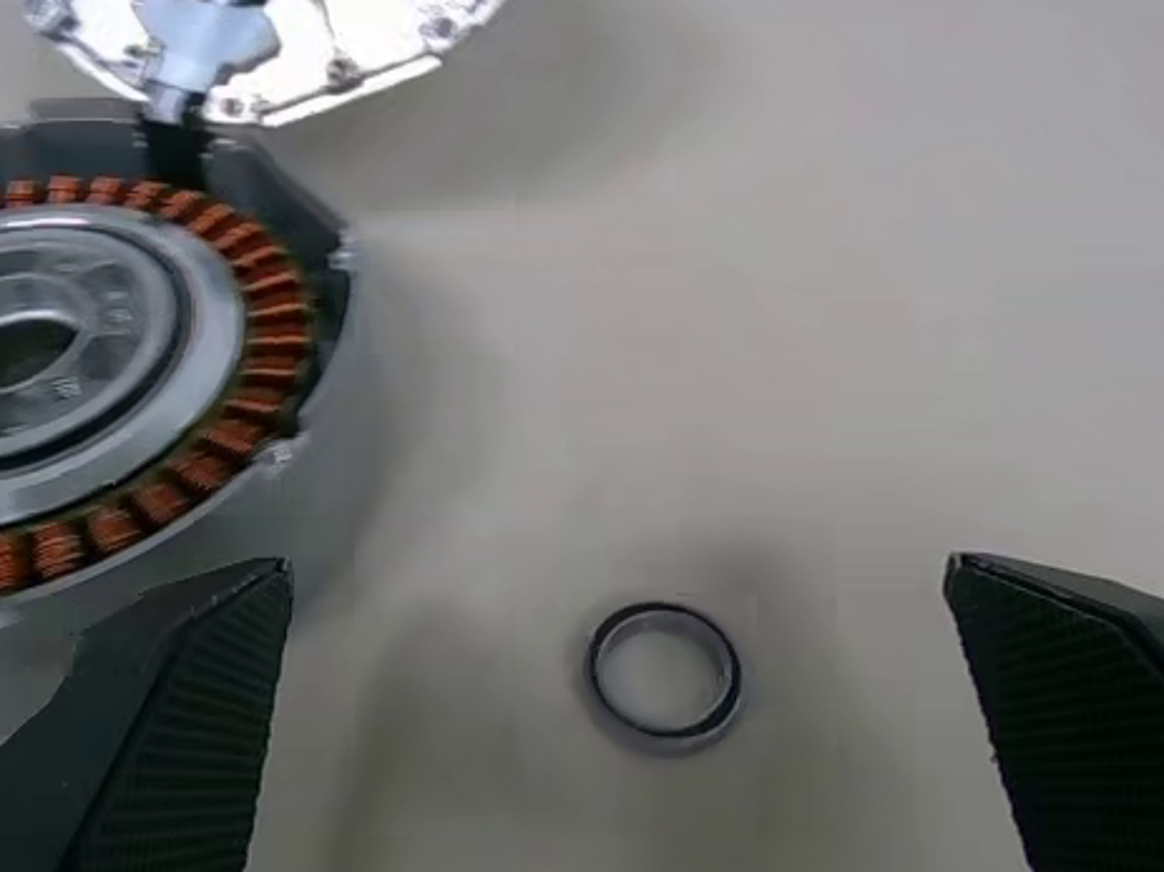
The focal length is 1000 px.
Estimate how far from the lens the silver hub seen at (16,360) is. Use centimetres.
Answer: 13 cm
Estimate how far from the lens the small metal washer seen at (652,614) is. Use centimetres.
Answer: 13 cm
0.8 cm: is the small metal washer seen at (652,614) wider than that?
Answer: yep
